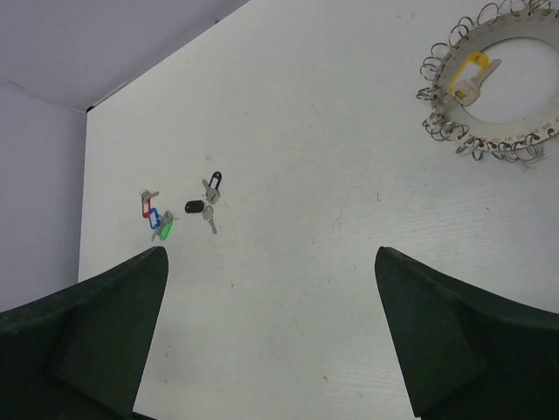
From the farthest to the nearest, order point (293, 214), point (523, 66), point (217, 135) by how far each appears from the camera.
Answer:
point (217, 135), point (293, 214), point (523, 66)

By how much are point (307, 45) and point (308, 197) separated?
225mm

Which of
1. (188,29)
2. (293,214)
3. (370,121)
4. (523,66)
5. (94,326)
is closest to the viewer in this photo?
(94,326)

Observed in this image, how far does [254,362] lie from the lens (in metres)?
0.479

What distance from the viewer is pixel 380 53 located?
0.426m

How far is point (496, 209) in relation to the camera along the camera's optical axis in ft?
1.075

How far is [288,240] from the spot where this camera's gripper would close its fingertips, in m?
0.325

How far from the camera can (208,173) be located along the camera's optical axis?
1.953 feet

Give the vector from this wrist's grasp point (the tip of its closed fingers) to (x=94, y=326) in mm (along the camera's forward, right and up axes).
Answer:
(-61, -44, -12)

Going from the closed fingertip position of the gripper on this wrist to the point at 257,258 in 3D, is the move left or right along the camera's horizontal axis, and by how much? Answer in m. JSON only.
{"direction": "left", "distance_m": 0.027}

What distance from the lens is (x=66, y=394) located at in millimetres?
76

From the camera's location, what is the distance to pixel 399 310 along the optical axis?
0.120 m

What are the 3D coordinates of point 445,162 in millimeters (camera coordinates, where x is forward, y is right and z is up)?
(362, 178, 49)

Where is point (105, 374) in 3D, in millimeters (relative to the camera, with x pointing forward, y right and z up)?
(93, -47, -46)

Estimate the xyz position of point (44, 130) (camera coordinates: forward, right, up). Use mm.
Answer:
(883, -606, 202)

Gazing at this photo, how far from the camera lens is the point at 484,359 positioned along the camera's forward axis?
7.2cm

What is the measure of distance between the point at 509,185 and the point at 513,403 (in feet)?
1.035

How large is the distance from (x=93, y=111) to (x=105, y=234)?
0.360 meters

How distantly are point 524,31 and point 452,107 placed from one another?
9.1 cm

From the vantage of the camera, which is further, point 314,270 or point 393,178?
point 314,270

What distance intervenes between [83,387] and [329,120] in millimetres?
425

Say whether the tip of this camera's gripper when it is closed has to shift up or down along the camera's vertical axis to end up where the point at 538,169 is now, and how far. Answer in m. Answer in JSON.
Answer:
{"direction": "up", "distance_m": 0.055}

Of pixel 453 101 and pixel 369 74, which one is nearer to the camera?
pixel 453 101

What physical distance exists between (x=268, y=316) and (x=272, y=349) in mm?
44

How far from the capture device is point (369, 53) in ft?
1.430

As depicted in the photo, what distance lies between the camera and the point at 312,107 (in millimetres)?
478

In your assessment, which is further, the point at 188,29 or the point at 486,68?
the point at 188,29
